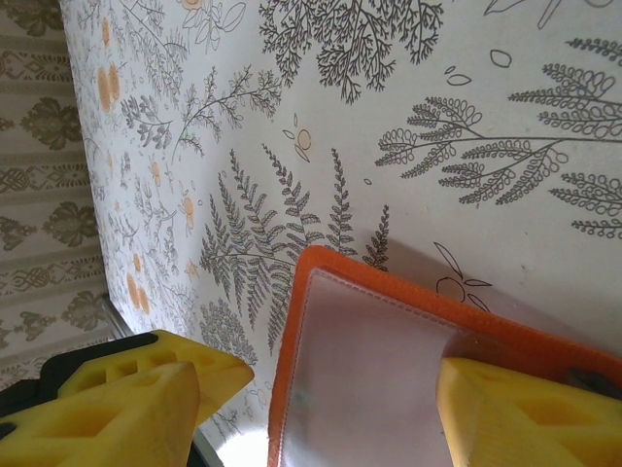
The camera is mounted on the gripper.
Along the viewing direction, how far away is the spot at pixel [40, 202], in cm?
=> Looks like 51.9 cm.
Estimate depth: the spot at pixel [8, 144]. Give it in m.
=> Depth: 0.484 m.
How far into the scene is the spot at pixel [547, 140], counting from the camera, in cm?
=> I'd say 7.8 cm.
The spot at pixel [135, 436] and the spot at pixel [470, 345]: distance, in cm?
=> Roughly 7.4 cm.
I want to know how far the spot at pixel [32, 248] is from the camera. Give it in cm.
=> Close to 52.5 cm.
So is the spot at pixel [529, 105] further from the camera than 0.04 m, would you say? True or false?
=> True.
